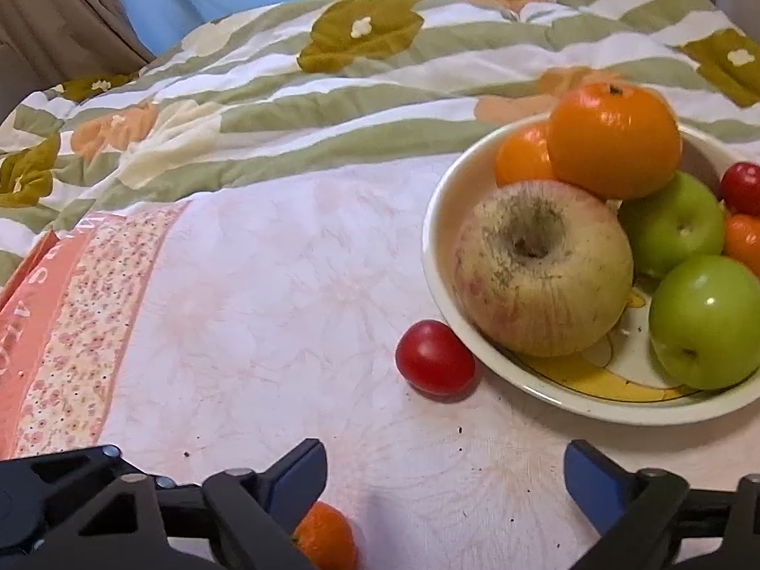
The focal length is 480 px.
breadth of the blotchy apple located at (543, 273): 7 cm
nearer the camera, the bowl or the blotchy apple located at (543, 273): the blotchy apple
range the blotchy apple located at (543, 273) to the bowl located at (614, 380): 7 cm
